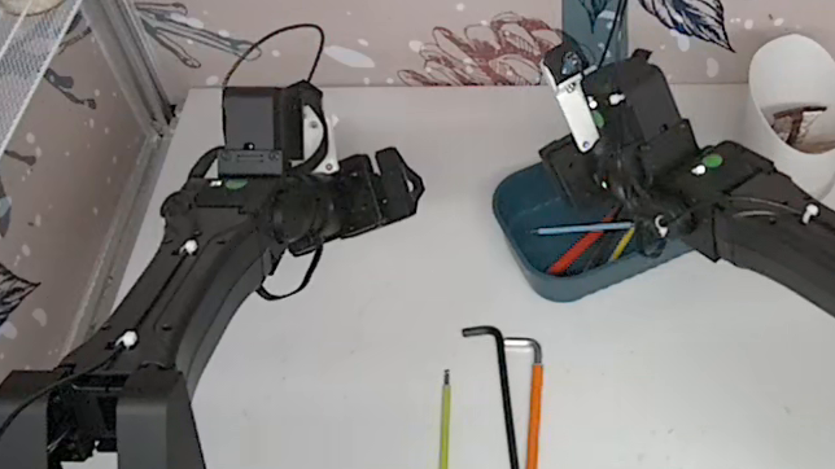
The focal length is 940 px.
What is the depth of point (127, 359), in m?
0.505
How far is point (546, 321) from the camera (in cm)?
102.8
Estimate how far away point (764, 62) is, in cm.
104.7
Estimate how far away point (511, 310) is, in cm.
104.5
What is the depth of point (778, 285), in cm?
66.2
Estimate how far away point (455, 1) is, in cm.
118.5
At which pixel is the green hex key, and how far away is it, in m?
(447, 398), 0.964 m
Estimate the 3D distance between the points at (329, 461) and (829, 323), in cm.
53.2
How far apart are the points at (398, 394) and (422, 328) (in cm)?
7.6
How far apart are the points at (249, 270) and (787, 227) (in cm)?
36.4
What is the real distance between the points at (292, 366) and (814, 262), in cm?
60.8
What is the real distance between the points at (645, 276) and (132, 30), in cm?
70.2
